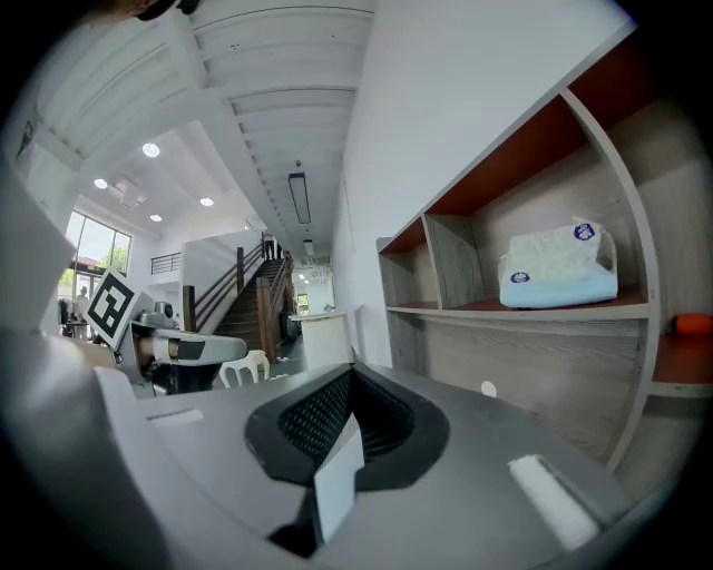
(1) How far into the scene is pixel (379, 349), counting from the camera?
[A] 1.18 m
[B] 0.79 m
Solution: [A] 1.18 m
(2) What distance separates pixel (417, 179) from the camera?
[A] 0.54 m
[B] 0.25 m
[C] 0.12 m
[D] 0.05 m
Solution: [A] 0.54 m
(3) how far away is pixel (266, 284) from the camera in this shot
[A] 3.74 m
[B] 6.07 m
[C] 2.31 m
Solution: [C] 2.31 m
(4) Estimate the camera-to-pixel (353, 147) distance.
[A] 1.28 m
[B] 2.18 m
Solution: [A] 1.28 m
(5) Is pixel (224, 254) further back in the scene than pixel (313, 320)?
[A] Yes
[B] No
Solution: [A] Yes
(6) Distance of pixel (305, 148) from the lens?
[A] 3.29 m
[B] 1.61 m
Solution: [B] 1.61 m
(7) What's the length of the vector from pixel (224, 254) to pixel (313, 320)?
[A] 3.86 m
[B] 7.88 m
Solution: [A] 3.86 m
